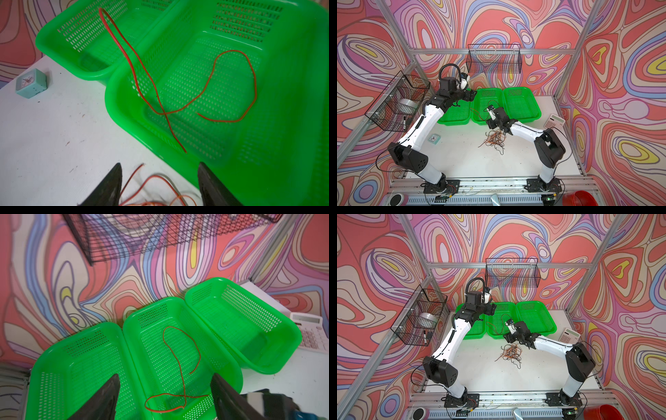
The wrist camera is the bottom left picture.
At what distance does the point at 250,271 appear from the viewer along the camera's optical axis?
685mm

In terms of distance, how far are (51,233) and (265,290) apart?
95.5cm

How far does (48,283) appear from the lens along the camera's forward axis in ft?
0.977

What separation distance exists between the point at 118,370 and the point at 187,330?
30.3 cm

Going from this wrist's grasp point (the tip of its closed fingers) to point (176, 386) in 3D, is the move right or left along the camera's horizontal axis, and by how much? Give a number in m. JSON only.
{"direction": "right", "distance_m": 0.039}

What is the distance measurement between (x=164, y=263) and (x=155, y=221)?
0.122 meters

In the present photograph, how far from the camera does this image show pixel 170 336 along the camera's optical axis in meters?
0.488

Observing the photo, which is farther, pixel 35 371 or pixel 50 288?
pixel 35 371

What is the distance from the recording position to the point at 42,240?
24.4 cm

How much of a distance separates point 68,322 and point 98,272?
20.4cm

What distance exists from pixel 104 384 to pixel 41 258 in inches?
13.54

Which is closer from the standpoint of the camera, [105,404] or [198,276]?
[105,404]

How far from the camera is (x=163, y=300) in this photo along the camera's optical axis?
48.2cm

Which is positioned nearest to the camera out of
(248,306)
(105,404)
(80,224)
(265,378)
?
(105,404)

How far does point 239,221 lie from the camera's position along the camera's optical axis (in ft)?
1.392

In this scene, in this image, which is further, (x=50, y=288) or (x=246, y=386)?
(x=246, y=386)

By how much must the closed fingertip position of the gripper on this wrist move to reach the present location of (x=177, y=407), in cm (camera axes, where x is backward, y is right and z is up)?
(-25.5, 3.7, -21.2)

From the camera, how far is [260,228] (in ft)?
1.599

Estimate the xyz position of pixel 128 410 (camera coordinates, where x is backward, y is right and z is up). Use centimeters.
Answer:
(-35.2, -11.2, -27.2)

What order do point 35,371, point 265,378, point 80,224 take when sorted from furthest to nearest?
point 265,378
point 35,371
point 80,224

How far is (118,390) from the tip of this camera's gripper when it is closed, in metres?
0.039

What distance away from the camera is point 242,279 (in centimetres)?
71.2

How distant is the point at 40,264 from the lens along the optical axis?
26.8 cm

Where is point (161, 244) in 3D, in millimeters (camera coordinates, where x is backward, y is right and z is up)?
(-361, -13, 207)

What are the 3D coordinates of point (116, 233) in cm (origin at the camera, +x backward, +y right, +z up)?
(-29.3, -12.5, 19.4)

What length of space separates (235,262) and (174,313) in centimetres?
39.2

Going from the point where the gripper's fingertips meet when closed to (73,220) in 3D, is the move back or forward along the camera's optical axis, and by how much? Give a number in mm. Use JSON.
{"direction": "forward", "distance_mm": 146}
